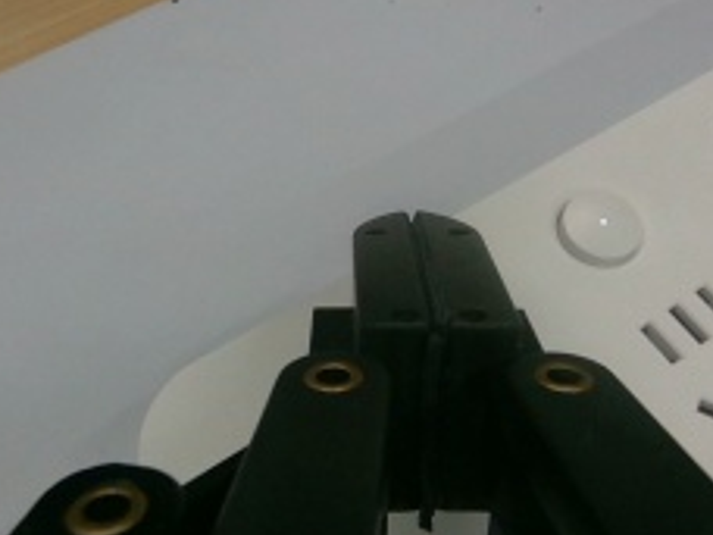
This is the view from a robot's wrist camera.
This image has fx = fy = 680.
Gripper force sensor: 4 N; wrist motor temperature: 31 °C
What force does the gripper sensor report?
4 N
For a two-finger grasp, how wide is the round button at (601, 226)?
Close to 1.5 centimetres.
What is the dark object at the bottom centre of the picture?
It is a black robot gripper with its two fingers closed together.
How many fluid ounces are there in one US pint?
There are 16 US fluid ounces in one US pint.
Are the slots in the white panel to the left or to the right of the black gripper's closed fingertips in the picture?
Right
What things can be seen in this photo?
Black gripper, white panel with slots and a round knob, pale grey surface, wood-coloured edge
